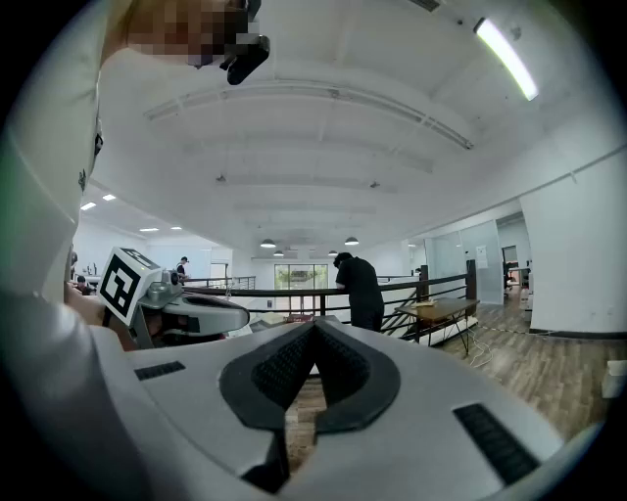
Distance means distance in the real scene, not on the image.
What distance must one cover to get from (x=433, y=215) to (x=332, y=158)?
9.657 ft

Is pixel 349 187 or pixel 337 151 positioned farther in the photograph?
pixel 349 187

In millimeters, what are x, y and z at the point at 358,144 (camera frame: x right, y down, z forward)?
(897, -2187, 2636)

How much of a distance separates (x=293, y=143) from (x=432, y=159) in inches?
130.58

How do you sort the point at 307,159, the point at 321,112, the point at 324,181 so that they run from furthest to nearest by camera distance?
1. the point at 324,181
2. the point at 307,159
3. the point at 321,112

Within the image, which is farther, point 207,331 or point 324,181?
point 324,181

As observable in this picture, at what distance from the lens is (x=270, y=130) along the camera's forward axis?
2.27 m

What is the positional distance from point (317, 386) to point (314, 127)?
12.650ft

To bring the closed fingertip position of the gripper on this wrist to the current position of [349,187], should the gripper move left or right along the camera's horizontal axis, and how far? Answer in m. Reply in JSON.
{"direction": "right", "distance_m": 1.024}

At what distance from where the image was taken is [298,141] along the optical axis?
2.60m

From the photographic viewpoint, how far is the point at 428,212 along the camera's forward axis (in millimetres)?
3343

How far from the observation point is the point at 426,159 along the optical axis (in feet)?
8.93

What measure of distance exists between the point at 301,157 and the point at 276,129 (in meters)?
0.89

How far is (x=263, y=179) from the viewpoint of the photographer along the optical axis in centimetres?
370.5

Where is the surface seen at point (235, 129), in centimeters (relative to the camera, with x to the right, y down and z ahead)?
(-148.9, -224.4, 212.0)

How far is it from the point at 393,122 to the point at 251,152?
9.583ft

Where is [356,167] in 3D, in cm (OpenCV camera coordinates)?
(104.2, -206.2, 339.5)

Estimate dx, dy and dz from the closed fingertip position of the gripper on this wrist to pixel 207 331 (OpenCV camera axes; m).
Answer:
(-0.120, 0.044, 0.031)

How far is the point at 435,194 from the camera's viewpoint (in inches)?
119.49

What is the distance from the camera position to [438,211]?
3014 mm

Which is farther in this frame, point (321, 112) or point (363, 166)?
point (363, 166)

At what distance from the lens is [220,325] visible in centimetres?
15.0

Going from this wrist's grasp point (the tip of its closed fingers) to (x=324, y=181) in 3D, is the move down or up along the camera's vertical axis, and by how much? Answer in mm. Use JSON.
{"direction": "up", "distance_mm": 1980}

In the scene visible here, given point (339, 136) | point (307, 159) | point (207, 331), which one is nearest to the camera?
point (207, 331)

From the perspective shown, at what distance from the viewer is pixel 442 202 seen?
9.382ft

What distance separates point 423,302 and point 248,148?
4.21 metres

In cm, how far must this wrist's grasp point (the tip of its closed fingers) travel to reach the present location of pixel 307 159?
373.7
